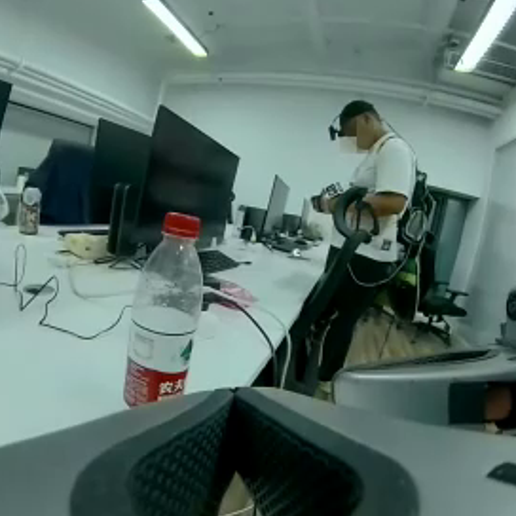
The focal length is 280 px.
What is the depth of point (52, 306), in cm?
50.3
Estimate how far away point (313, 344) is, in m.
0.984
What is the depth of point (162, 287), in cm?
24.4
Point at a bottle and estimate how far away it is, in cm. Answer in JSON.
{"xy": [160, 323], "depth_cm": 24.3}
